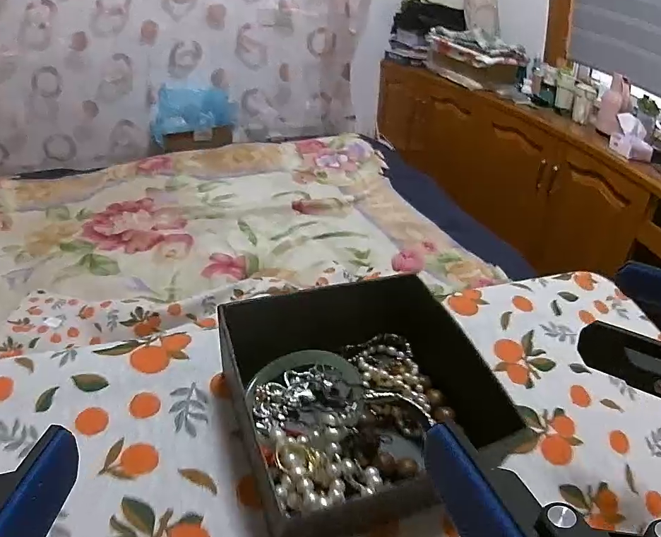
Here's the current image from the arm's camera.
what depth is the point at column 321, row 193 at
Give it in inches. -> 46.2in
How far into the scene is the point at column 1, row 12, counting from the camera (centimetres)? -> 119.7cm
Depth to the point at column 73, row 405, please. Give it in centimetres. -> 22.4cm
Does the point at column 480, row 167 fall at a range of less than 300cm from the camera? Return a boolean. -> true
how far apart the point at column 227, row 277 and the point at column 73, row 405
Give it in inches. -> 23.1in
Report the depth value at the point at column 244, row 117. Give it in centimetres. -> 197.3cm
